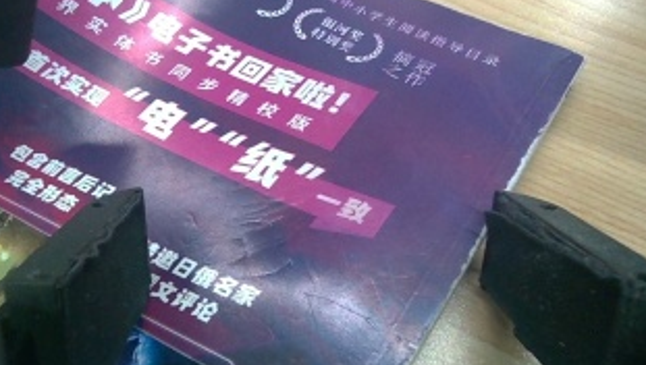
What's the z-distance of the spot at (177,251) from the camera? Give it in centimeters. -> 9.9
Say whether the spot at (549,79) is located less than 30 centimeters from the camera that shot this. -> Yes
distance from the spot at (563,357) to the spot at (617,171)? Give it in centimeters. -> 6.7
From where the camera is, is the spot at (86,239) the more distant one compared to the spot at (617,171)? -> No
distance camera the spot at (563,357)
Give it in centimeters. -> 7.3
What's the distance from my viewpoint to the spot at (464,206)? Give it in centimeters. -> 10.5
What depth would a depth sensor at the camera report for the spot at (154,77)? Give it in centimeters. -> 12.6
